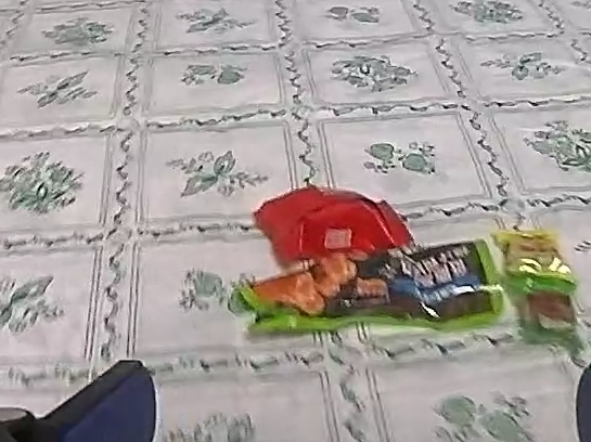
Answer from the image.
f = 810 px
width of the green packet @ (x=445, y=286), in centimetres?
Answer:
3.0cm
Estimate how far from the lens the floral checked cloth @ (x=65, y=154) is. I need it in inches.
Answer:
17.1in
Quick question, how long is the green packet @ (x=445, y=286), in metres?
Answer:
0.111m
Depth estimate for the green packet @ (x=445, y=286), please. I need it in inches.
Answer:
13.9in
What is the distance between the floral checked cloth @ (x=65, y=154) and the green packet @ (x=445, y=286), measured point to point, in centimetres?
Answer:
22.8cm
